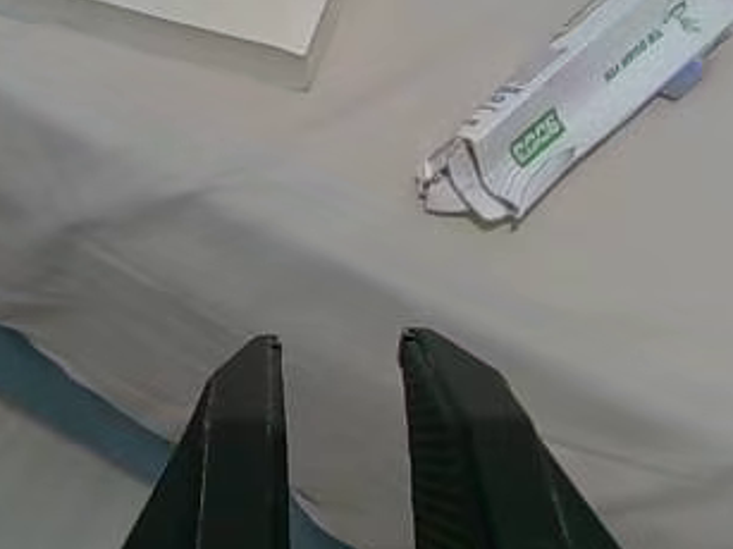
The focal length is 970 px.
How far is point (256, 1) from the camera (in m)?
0.31
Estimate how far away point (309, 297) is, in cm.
28.6
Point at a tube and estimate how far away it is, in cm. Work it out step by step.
Location: (578, 87)
Endpoints: (541, 56), (614, 135)
Apparent size = √((614 - 541)² + (135 - 56)²) = 108 px
Real size ≈ 3.3 cm
Distance = focal length × real size / apparent size = 970 × 3.3 / 108 = 29.6 cm
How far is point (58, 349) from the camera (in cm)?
39.6
